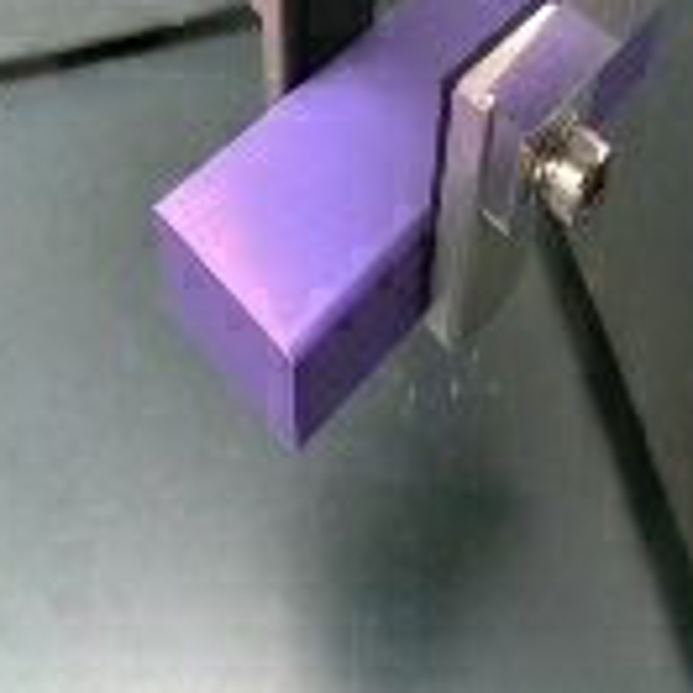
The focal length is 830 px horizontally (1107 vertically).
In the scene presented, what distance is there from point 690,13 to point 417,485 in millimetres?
122

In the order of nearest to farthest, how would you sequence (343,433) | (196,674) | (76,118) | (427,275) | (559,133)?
(559,133) < (427,275) < (196,674) < (343,433) < (76,118)

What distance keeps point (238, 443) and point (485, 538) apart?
0.069 meters

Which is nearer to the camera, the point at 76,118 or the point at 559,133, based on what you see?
the point at 559,133

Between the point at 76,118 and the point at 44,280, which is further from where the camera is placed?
the point at 76,118

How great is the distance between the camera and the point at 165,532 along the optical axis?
0.215m

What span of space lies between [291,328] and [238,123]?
16.8 centimetres

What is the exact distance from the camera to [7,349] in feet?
0.802

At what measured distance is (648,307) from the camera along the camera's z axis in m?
0.216

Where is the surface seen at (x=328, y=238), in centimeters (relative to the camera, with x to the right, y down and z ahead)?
(-0.3, -1.3, 13.5)

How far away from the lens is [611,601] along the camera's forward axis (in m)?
0.202

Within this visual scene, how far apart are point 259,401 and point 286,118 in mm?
39

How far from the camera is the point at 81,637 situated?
20.3cm

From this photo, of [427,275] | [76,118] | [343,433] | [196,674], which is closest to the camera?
[427,275]

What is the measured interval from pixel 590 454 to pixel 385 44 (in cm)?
10.7

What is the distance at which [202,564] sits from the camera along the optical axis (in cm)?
21.1

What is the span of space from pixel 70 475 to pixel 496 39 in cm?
14.4

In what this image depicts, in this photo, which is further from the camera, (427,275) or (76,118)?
(76,118)

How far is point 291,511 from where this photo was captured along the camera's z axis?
21.6 centimetres

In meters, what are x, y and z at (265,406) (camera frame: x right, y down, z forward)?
(-0.013, 0.008, 0.135)

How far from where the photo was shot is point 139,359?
24.0 cm

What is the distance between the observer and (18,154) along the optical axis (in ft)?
0.922

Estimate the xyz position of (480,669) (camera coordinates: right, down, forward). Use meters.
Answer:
(0.032, 0.058, 0.195)
